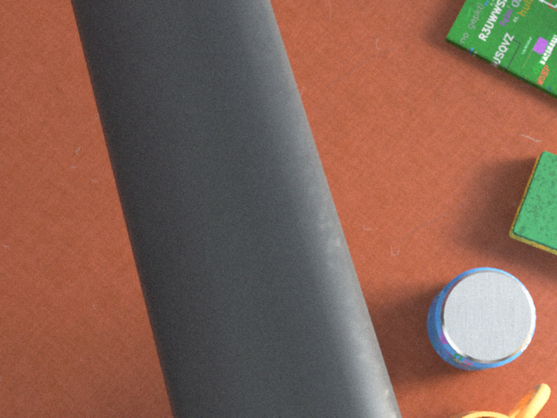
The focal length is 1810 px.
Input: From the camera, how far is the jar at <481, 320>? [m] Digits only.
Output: 1.23
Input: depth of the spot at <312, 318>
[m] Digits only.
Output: 0.56
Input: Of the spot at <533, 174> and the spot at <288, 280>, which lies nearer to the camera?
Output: spot at <288, 280>
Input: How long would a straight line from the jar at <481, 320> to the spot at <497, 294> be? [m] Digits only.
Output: 0.02
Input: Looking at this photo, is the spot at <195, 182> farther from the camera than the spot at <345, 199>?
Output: No
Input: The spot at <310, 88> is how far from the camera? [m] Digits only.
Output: 1.38
